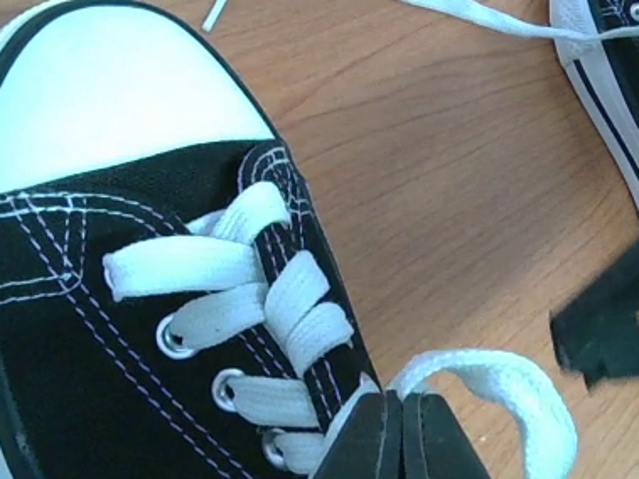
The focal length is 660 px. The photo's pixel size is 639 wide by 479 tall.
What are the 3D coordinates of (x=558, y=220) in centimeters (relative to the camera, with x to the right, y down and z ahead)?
(10.0, -0.8, 26.6)

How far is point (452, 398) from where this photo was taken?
0.681ft

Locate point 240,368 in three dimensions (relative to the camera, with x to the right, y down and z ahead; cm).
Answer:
(-1.6, 2.7, 14.1)

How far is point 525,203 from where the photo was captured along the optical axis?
26.2cm

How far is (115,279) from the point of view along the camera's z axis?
135 millimetres

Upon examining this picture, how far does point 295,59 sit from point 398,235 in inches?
2.97

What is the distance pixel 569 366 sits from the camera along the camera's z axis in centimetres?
13.7

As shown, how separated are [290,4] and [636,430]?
8.13 inches

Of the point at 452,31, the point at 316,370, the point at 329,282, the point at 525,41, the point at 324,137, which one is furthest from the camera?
the point at 525,41

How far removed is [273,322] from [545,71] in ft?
0.758

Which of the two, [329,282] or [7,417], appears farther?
[329,282]

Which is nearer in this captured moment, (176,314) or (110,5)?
(176,314)

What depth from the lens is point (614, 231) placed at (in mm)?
278

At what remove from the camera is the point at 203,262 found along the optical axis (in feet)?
0.452

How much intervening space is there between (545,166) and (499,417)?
118 millimetres

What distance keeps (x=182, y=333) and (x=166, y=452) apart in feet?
0.079

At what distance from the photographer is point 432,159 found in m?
0.250

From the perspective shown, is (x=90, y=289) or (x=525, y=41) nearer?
(x=90, y=289)

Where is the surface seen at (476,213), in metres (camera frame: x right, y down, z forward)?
(0.060, -0.010, 0.247)

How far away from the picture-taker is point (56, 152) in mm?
148

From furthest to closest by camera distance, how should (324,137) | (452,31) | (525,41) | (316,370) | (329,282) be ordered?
(525,41) → (452,31) → (324,137) → (329,282) → (316,370)

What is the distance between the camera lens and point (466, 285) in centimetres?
23.0

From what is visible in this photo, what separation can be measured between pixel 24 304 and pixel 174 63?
6.6cm
